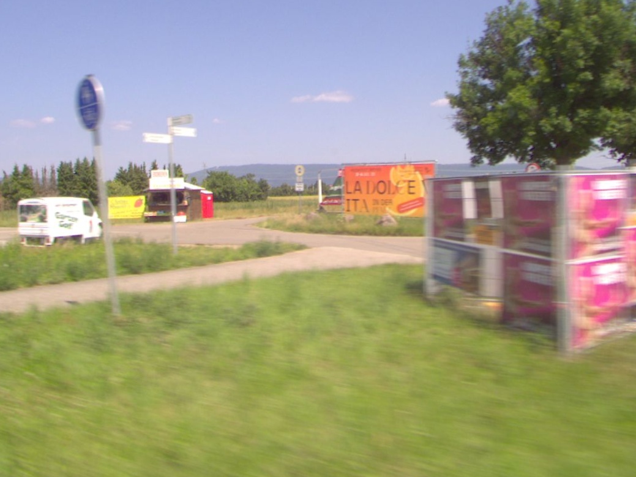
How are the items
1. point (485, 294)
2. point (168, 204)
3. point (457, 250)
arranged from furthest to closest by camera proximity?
1. point (168, 204)
2. point (457, 250)
3. point (485, 294)

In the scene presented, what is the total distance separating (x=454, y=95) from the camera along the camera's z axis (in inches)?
1266

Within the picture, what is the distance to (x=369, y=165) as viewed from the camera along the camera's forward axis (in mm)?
30244

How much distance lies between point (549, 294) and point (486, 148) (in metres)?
27.7

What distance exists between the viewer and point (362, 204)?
101 feet

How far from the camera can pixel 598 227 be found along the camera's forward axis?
252 inches

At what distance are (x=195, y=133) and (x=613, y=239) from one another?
1081 centimetres

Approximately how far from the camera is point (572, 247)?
19.9 ft

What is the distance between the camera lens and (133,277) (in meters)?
11.4

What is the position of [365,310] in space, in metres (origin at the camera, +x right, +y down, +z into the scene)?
(0.61, 0.91, 8.03)

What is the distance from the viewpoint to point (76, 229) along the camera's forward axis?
17093 mm

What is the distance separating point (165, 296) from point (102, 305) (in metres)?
1.09

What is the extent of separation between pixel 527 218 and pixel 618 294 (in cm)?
120

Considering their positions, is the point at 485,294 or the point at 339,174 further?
the point at 339,174

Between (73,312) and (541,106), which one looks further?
(541,106)

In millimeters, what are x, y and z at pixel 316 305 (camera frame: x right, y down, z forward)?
(-33, 834, 7910)

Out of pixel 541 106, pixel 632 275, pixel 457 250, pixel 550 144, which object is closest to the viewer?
pixel 632 275

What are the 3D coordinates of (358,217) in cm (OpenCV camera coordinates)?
(188, -95, 2852)

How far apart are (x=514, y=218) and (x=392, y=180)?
887 inches

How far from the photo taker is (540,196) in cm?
645

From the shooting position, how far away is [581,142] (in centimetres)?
2896

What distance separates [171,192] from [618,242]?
38803mm

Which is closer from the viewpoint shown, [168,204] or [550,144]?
[550,144]
